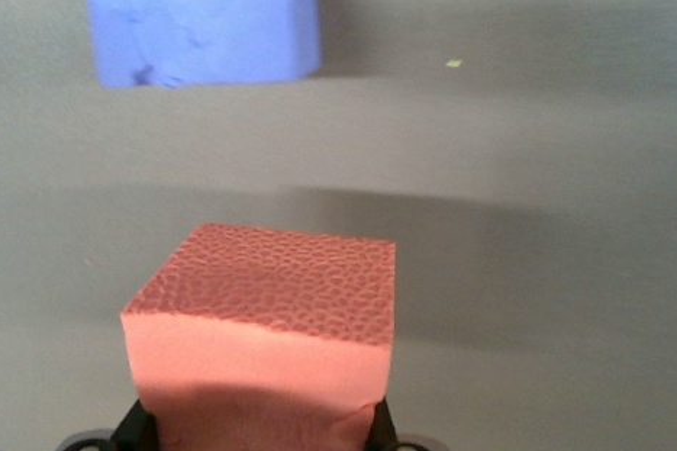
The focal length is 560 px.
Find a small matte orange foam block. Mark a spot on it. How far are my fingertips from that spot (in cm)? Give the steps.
Where the fingertips would meet: pixel (265, 426), depth: about 16.4 cm
Small matte orange foam block: pixel (258, 337), depth: about 11.9 cm
Forward = object depth - fingertip depth = 11.9 - 16.4 = -4.5 cm
Right of the fingertips: about 0.2 cm
Down from the fingertips: about -3.6 cm
Distance = sqrt(forward^2 + right^2 + down^2) = sqrt((-4.5)^2 + 0.2^2 + (-3.6)^2) = 5.8 cm
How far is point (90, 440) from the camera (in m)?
0.118
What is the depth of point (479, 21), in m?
0.200
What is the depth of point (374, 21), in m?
0.205
